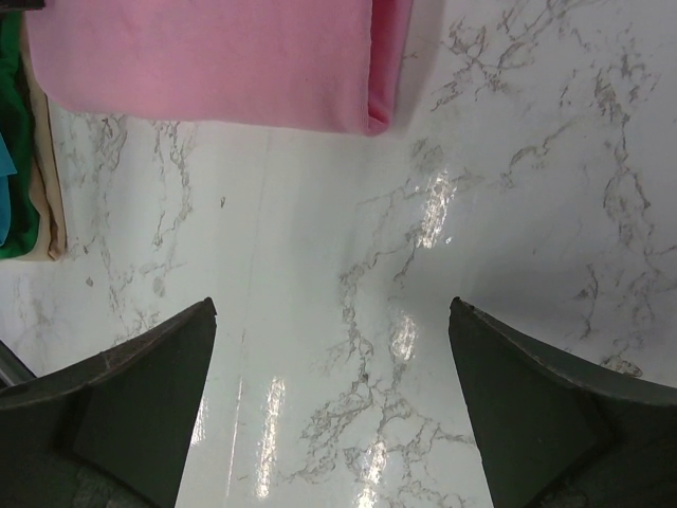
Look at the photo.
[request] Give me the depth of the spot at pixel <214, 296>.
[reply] 23.7 cm
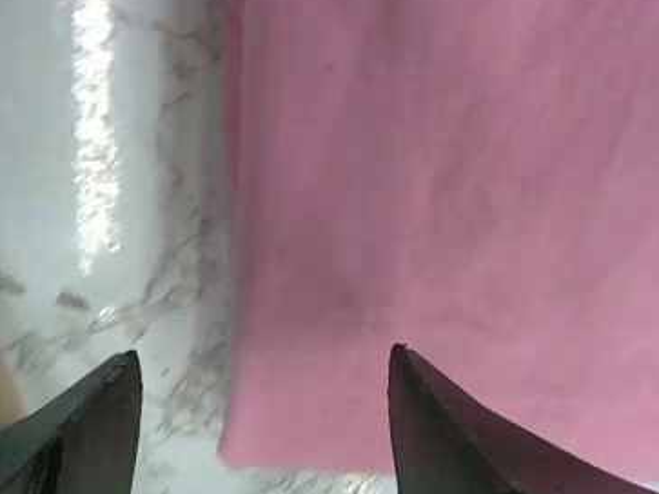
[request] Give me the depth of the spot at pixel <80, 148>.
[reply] 17.1 cm
